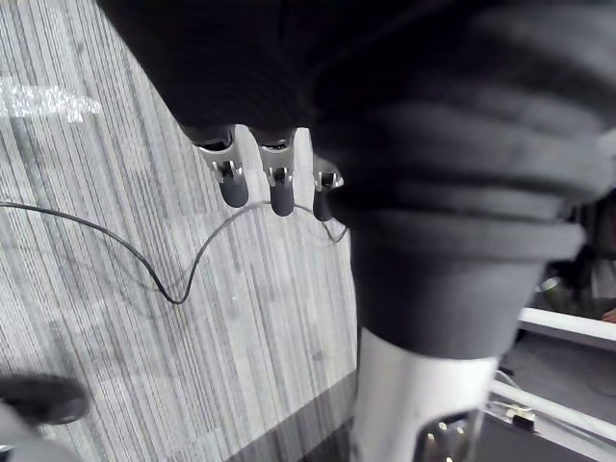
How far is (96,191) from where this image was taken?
19.38 inches

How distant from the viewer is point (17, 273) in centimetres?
44.0

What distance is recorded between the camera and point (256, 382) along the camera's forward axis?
0.723 meters

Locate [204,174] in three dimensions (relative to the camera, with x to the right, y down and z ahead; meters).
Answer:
(-0.230, -0.137, 0.600)

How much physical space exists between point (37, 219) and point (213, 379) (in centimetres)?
44.7

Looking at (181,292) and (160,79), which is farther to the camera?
(181,292)

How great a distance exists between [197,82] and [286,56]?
3.1cm

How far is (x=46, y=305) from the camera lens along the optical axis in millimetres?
465

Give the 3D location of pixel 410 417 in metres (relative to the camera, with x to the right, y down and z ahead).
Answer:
(0.022, 0.041, 0.068)

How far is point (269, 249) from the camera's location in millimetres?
713

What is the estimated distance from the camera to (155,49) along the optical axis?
6.9cm

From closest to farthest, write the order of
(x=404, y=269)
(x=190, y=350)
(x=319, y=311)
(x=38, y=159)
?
(x=404, y=269) < (x=38, y=159) < (x=190, y=350) < (x=319, y=311)

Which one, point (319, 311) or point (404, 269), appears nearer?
point (404, 269)

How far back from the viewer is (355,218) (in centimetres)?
6.5

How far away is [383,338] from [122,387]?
65.6 cm

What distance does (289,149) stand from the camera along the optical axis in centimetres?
14.0

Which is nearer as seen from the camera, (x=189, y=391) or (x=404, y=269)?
(x=404, y=269)

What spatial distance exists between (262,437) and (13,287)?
24.63 inches

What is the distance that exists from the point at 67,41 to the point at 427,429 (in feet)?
2.198

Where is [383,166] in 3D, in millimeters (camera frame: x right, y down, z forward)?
(13, -15, 57)

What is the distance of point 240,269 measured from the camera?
26.40 inches

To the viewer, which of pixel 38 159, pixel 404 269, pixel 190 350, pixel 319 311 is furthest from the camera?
pixel 319 311

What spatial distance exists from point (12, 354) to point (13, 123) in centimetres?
35.1
